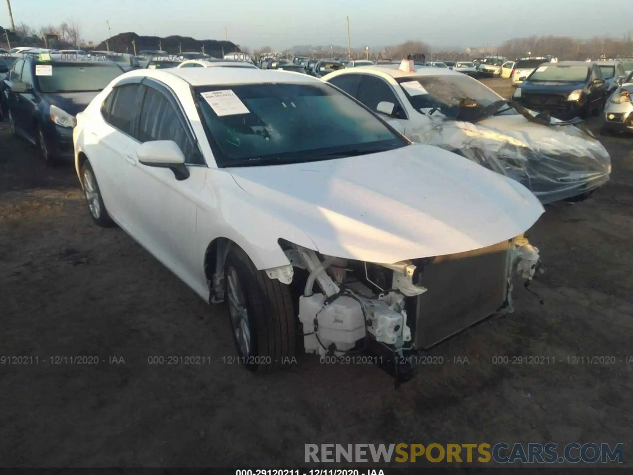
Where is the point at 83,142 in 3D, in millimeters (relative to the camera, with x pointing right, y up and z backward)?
(-2271, 931, -4983)

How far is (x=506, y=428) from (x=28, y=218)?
5.34 metres

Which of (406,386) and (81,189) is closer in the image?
(406,386)

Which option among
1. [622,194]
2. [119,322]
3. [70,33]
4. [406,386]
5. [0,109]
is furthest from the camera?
[70,33]

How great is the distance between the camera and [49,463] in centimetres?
244

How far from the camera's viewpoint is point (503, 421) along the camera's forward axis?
2707 millimetres

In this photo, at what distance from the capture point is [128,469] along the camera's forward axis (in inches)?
95.1

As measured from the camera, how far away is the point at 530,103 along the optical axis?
12.2 m

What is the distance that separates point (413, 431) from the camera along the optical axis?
2.65 metres

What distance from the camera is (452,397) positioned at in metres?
2.89

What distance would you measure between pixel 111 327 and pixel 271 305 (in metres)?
1.48

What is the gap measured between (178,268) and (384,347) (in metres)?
1.72

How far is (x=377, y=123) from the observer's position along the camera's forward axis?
158 inches

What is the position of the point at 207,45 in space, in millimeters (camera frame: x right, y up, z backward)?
(-10859, 19060, -50806)

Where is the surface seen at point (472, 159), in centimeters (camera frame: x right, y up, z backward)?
(161, 81, -528)

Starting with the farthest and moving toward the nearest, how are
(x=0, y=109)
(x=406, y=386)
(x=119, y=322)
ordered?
1. (x=0, y=109)
2. (x=119, y=322)
3. (x=406, y=386)

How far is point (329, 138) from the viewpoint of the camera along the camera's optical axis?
3557 mm

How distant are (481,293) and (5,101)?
11132mm

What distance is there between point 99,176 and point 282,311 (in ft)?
9.39

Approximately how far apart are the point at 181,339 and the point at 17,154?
23.4ft

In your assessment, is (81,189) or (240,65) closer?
(81,189)

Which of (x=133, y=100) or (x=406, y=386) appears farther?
(x=133, y=100)

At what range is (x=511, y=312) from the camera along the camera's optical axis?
3.29 metres
